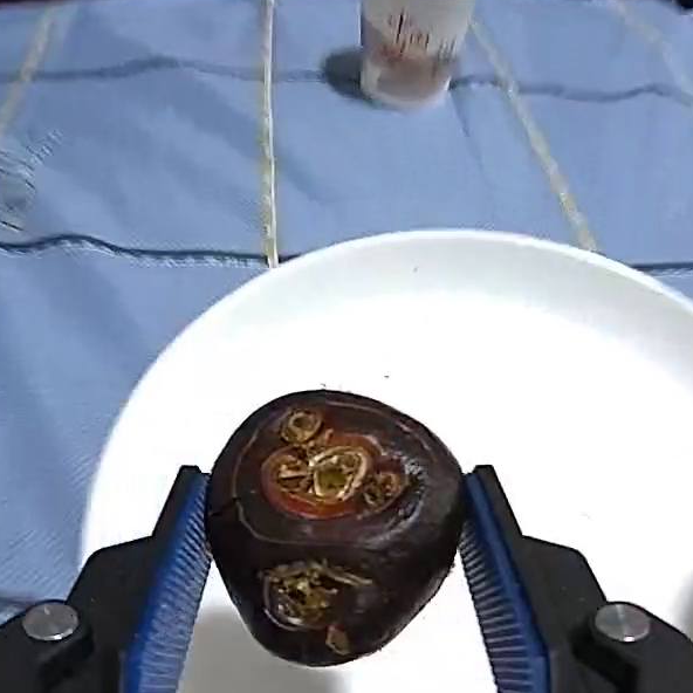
Would an on-camera flash light the dark purple passion fruit @ (331, 525) less strongly than the paper cup?
no
For an observer way out past the dark purple passion fruit @ (331, 525) and the paper cup, facing the camera, which would be the background object, the paper cup or the dark purple passion fruit @ (331, 525)?
the dark purple passion fruit
